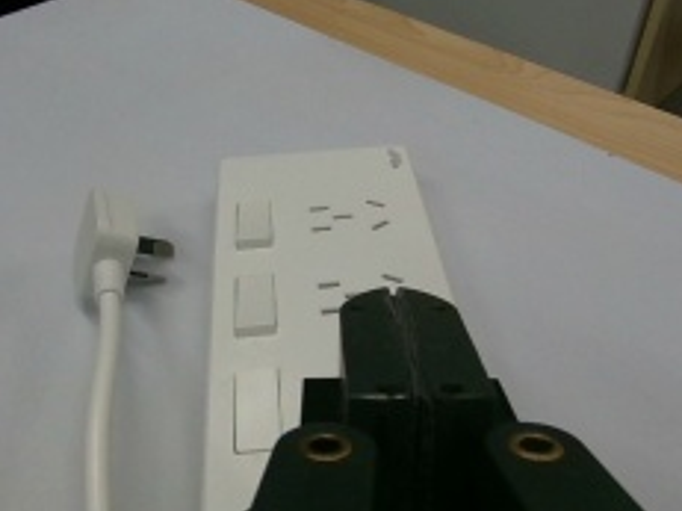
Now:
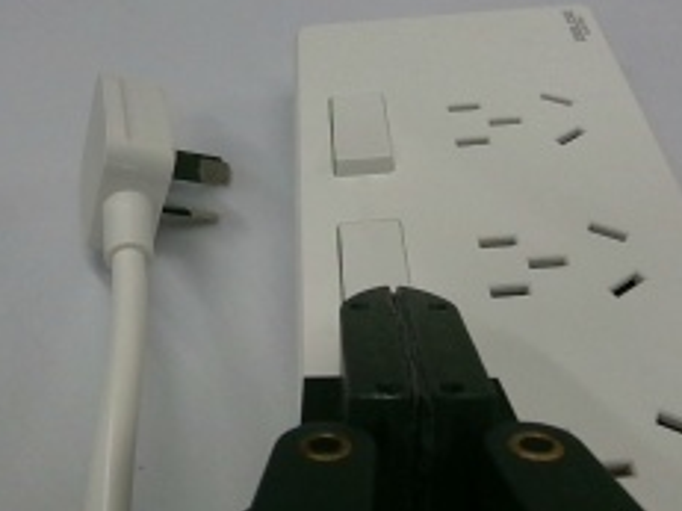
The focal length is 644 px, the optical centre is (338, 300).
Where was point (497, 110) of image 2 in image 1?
[338, 210]
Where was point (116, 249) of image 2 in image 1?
[102, 292]
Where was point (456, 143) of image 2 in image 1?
[311, 229]
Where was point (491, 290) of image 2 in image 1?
[323, 312]
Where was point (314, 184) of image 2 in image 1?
[224, 254]
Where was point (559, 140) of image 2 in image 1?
[373, 228]
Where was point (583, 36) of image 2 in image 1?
[397, 165]
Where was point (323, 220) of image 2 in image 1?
[228, 275]
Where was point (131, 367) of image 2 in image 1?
[111, 356]
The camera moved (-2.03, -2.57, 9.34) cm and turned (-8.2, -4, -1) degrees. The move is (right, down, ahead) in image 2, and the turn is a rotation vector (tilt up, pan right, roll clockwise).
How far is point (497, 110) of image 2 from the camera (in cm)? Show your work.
Same point in image 1: (338, 210)
Lens distortion: small
Without the rotation = (338, 210) rotated by (8.2, 4, 1) degrees = (386, 113)
Parallax in x = 386 - 497 = -111 px
Pixels from centre = 386 - 338 = 48 px
Depth = (focal length * move right - pixels from centre * move ahead) / parallax = (644 * (-2.03) - 48 * 9.34) / (-111) = (-1307.32 - 448.32) / (-111) = -1755.64 / (-111) = 15.8 cm
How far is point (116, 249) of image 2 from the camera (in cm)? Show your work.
Same point in image 1: (102, 292)
Lens distortion: small
Without the rotation = (102, 292) rotated by (8.2, 4, 1) degrees = (150, 197)
Parallax in y = 197 - 249 = -52 px
Pixels from centre = 197 - 300 = -103 px
Depth = (focal length * move down - pixels from centre * move ahead) / parallax = (644 * (-2.57) - (-103) * 9.34) / (-52) = (-1655.08 - (-962.02)) / (-52) = -693.06 / (-52) = 13.3 cm
